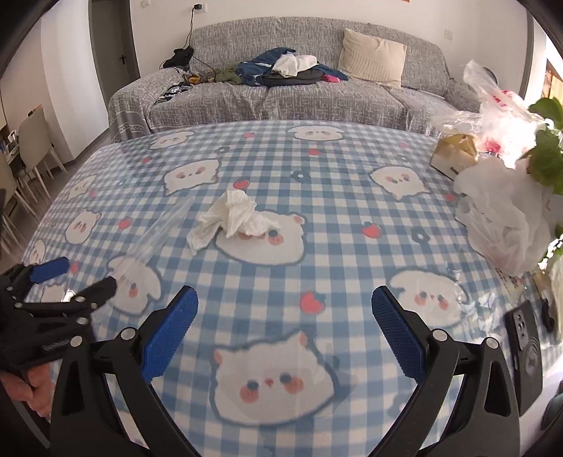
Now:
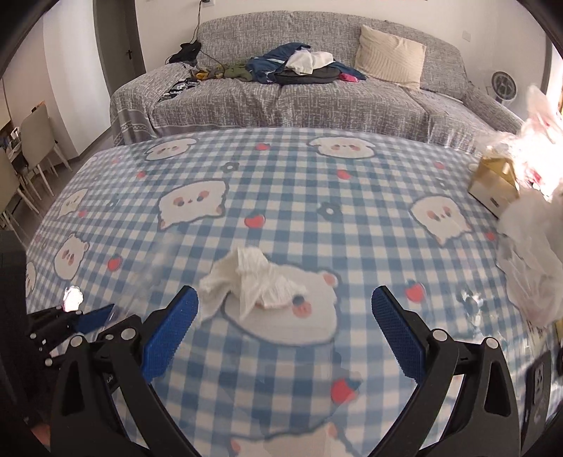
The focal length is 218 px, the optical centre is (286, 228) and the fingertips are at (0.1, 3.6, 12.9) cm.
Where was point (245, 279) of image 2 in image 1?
[231, 209]
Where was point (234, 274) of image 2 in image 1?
[224, 210]
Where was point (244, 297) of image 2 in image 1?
[230, 222]
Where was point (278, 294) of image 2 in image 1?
[257, 226]
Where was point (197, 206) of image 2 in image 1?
[196, 177]
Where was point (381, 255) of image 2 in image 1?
[341, 204]
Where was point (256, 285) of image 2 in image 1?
[239, 213]
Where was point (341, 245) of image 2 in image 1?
[308, 197]
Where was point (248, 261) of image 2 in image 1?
[234, 197]
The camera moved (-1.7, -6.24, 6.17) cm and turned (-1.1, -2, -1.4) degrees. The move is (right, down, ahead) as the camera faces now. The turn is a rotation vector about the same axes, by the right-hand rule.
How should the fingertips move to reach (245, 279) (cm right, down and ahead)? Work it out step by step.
Match in image 1: (231, 209)
Lens distortion: small
Corrected for the turn = (231, 209) rotated by (1.1, 2, 1.4) degrees = (239, 204)
Disparity in y = 204 − 279 = -75 px
Pixels from centre = 204 − 228 = -24 px
Depth = (focal length × move down − pixels from centre × move ahead) / disparity = (218 × (-6.24) − (-24) × 6.17) / (-75) = (-1360.32 − (-148.08)) / (-75) = -1212.24 / (-75) = 16.2 cm
Right of the camera ≈ -3.2 cm
Down from the camera ≈ 3.8 cm
Offset = (right, down, depth) − fingertips = (-3.2, 3.8, 16.2) − (0.1, 3.6, 12.9) = (-3.3, 0.2, 3.3) cm
Between the fingers? no
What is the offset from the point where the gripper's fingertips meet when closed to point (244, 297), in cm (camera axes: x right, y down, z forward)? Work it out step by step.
Match in image 1: (230, 222)
Lens distortion: small
Corrected for the turn = (230, 222) rotated by (1.1, 2, 1.4) degrees = (238, 217)
Disparity in y = 217 − 297 = -80 px
Pixels from centre = 217 − 228 = -11 px
Depth = (focal length × move down − pixels from centre × move ahead) / disparity = (218 × (-6.24) − (-11) × 6.17) / (-80) = (-1360.32 − (-67.87)) / (-80) = -1292.45 / (-80) = 16.2 cm
Right of the camera ≈ -3.3 cm
Down from the camera ≈ 5.4 cm
Offset = (right, down, depth) − fingertips = (-3.3, 5.4, 16.2) − (0.1, 3.6, 12.9) = (-3.4, 1.8, 3.3) cm
Between the fingers? no
